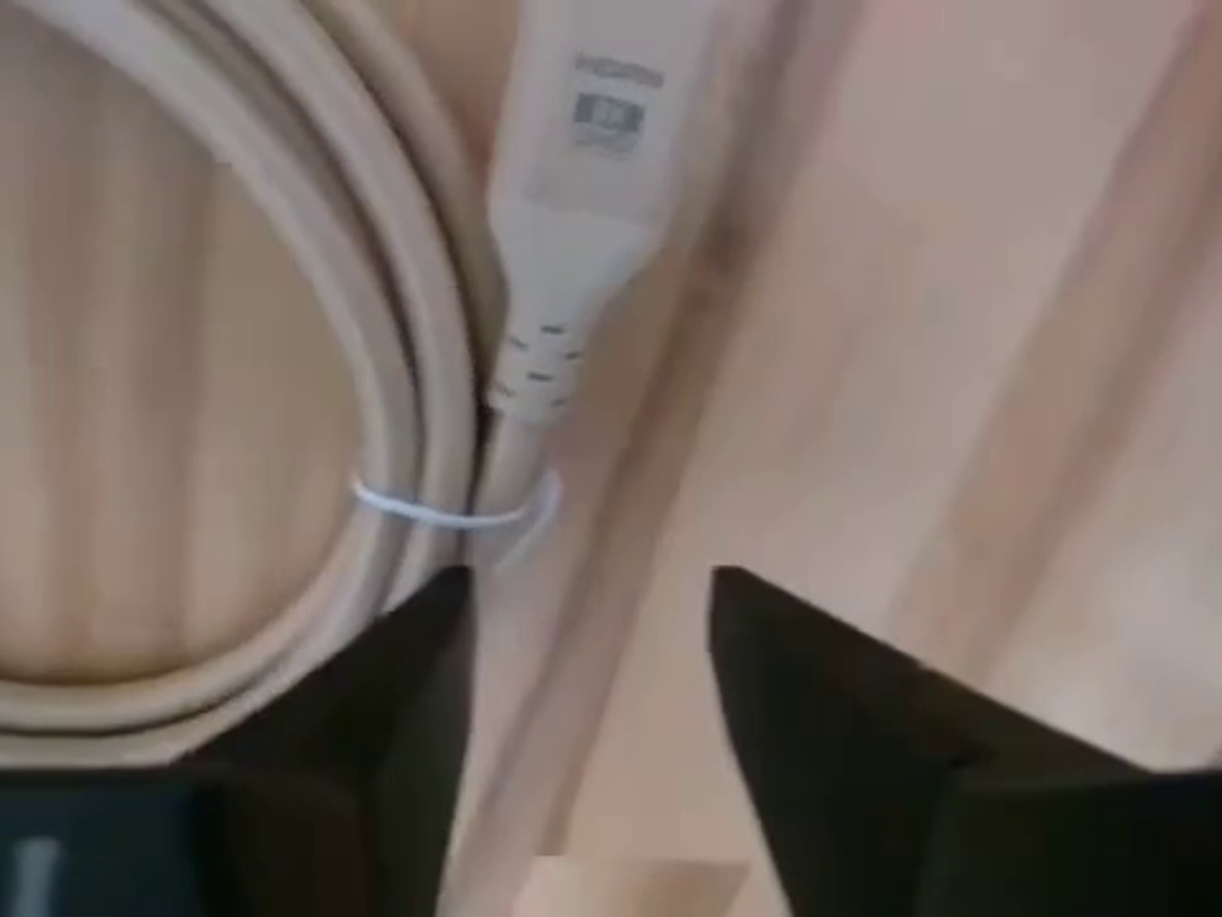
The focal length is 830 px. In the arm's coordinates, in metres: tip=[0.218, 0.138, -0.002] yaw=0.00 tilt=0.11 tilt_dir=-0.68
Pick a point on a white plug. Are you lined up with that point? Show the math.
White plug: at (609, 72)
Where the gripper would land: (581, 547)
Offset right in the image ≈ -0.003 m
Offset up in the image ≈ 0.065 m
Image right, in the arm's axes = (cos(yaw), sin(yaw)) = (cos(0.00), sin(0.00)) = (1.000, 0.000)
Image up, in the arm's axes = (-sin(yaw), cos(yaw)) = (0.000, 1.000)
Move = offset right · image right + offset up · image up = -0.003 · (1.000, 0.000) + 0.065 · (0.000, 1.000) = (-0.003, 0.065) m
Goal = tip + move = (0.218, 0.138) + (-0.003, 0.065) = (0.215, 0.203) m
Distance to move = √((-0.003)² + 0.065²) = 0.065 m
Lined up (within 0.02 m)? 0.065 ≥ 0.02, so no
